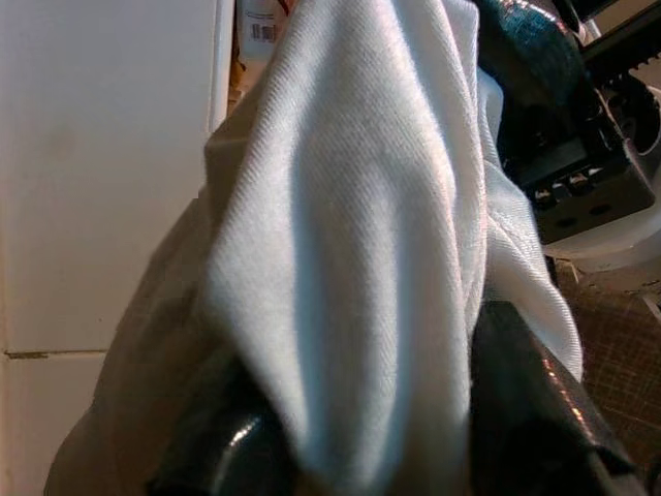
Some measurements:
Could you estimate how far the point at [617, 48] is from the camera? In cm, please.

9.8 centimetres

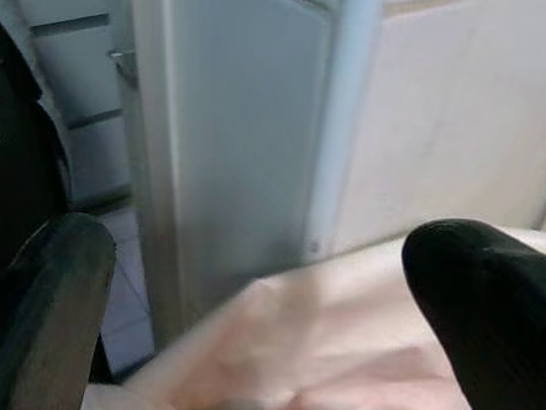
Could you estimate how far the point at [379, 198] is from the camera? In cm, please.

22.6 centimetres

